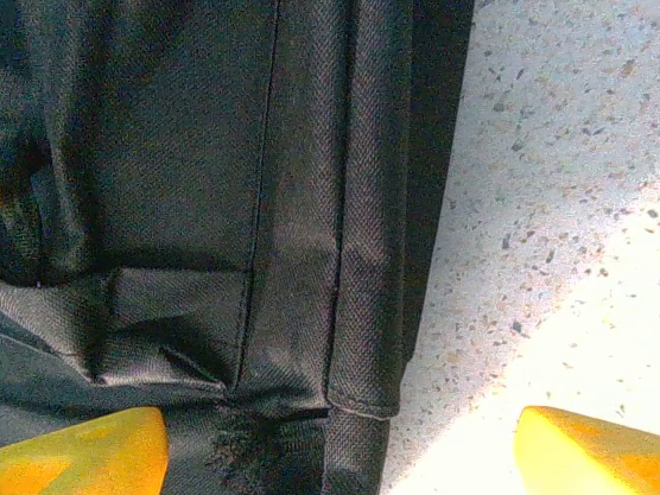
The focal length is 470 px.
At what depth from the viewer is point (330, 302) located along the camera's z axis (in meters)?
0.13

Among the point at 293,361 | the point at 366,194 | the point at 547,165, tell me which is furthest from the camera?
the point at 547,165

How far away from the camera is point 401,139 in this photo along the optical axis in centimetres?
12.3

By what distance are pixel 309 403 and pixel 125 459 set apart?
2.90 inches

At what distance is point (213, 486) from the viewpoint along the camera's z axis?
0.535 ft

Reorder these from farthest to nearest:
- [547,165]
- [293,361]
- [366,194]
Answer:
[547,165] > [293,361] > [366,194]

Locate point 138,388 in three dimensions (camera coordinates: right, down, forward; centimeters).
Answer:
(-7.1, 5.2, 17.0)

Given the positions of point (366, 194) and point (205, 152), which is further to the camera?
point (205, 152)

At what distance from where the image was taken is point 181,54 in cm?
15.5

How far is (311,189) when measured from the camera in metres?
0.13

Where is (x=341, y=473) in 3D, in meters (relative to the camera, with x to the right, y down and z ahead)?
(0.003, 0.063, 0.127)

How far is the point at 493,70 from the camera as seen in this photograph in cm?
18.2

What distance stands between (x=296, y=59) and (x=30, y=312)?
0.11 meters

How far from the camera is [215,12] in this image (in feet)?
0.51

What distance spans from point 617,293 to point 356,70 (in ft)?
0.38

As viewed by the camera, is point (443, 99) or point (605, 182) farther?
point (443, 99)

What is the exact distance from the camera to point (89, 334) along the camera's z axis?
152 millimetres

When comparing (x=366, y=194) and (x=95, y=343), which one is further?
(x=95, y=343)

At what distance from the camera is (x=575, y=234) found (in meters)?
0.17

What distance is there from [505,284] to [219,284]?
10.5 cm

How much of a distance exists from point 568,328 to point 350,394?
0.294 ft

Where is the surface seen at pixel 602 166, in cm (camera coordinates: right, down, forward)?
(9.6, -2.8, 16.3)

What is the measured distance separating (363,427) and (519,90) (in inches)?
5.36
